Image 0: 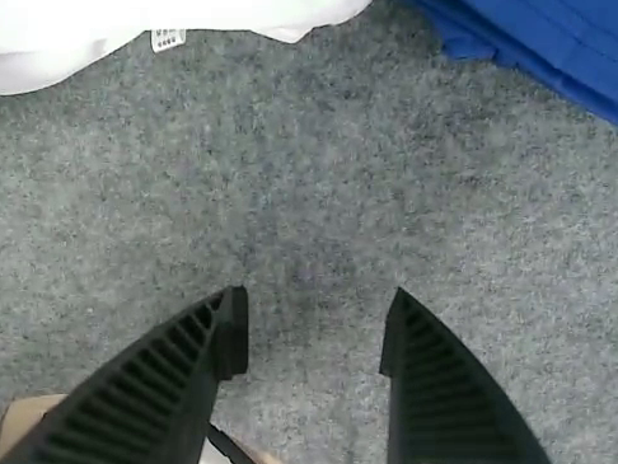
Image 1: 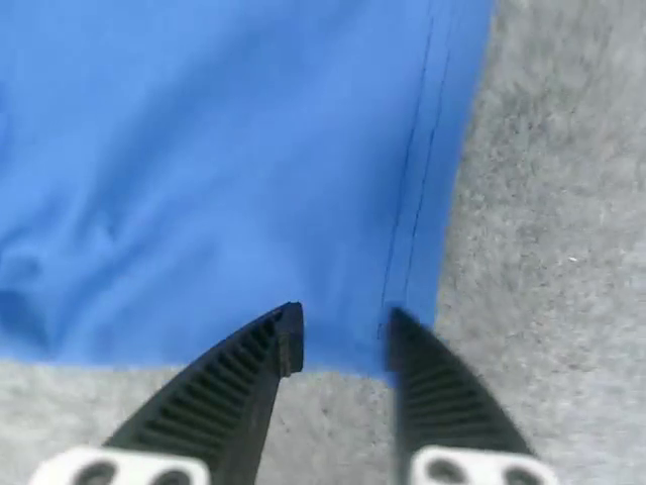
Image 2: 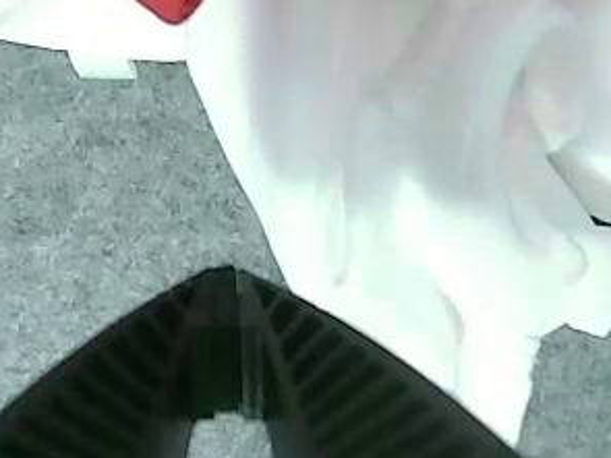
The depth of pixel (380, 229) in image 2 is 14.1 cm.
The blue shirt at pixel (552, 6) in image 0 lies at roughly 18.5 cm from the camera.
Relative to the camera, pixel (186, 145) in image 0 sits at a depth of 21.8 cm.
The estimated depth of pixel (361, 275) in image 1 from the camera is 18.0 cm.
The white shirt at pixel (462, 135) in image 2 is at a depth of 12.9 cm.
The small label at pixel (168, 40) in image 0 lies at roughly 20.3 cm from the camera.
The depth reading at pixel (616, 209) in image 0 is 23.7 cm.
